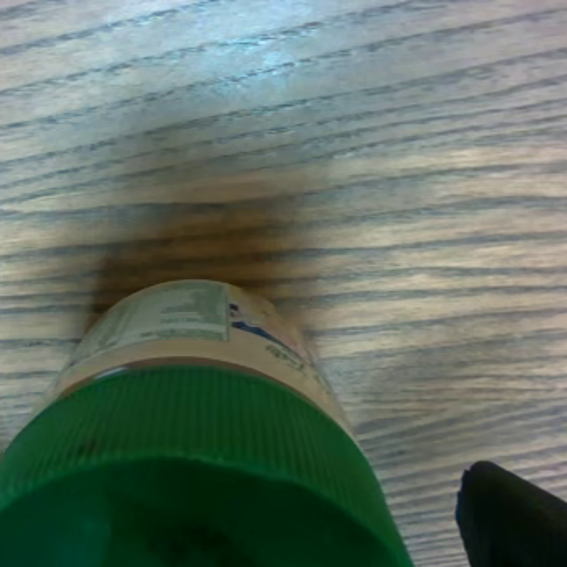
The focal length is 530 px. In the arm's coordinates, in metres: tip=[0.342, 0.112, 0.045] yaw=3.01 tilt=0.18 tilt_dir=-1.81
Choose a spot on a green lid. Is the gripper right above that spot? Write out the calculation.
Green lid: pixel (182, 481)
Spot straight below the gripper: (204, 372)
Error right in the image: about -0.003 m
Error up in the image: about 0.024 m (measured in the arm's xy plane; from this camera angle, the point appears below the landing spot)
Image right, in the arm's axes = (cos(yaw), sin(yaw)) = (cos(3.01), sin(3.01)) = (-0.991, 0.131)
Image up, in the arm's axes = (-sin(yaw), cos(yaw)) = (-0.131, -0.991)
Move = error right * image right + error up * image up = -0.003 * (-0.991, 0.131) + 0.024 * (-0.131, -0.991) = (0.000, -0.024) m
Target = tip + move = (0.342, 0.112) + (0.000, -0.024) = (0.342, 0.088) m
Length of the move = sqrt(0.000^2 + (-0.024)^2) = 0.024 m
Lined up (within 0.02 m)? 0.024 >= 0.02, so no
